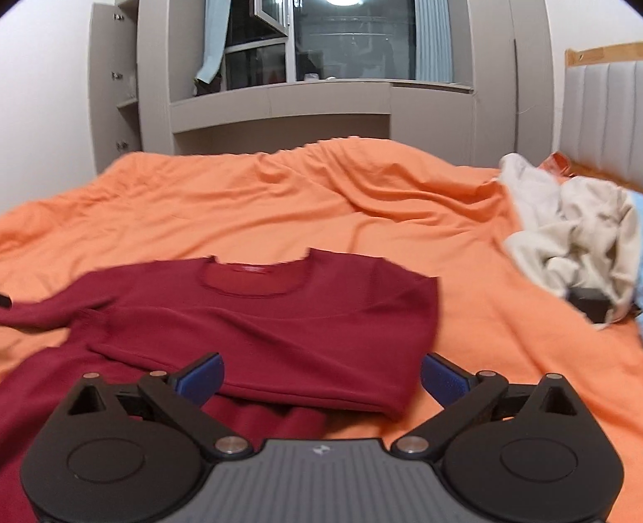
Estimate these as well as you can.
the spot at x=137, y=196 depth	1.013 m
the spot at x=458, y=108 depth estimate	1.416 m
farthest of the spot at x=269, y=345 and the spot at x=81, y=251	the spot at x=81, y=251
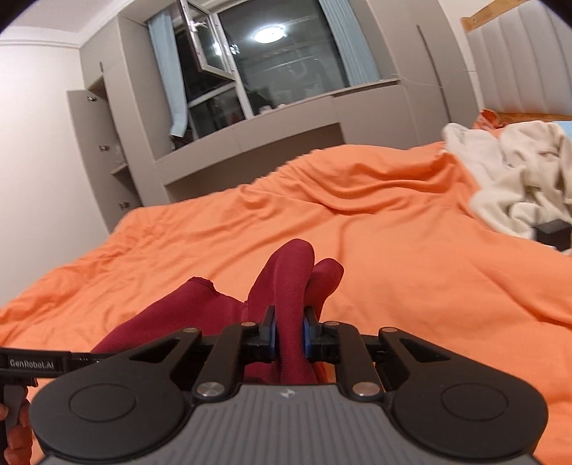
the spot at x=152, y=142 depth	1.760 m
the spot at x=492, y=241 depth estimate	0.274 m
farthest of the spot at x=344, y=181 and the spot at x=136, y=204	the spot at x=136, y=204
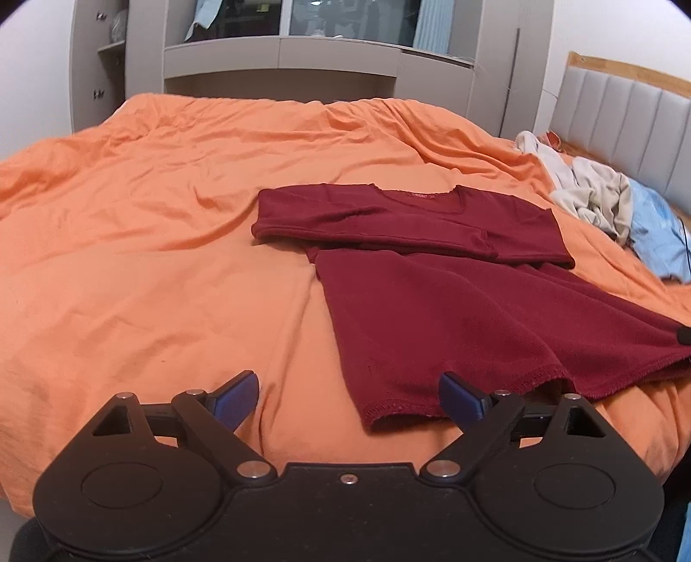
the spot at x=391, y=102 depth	0.905 m
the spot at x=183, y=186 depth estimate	0.518 m
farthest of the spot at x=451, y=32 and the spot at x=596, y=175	the spot at x=451, y=32
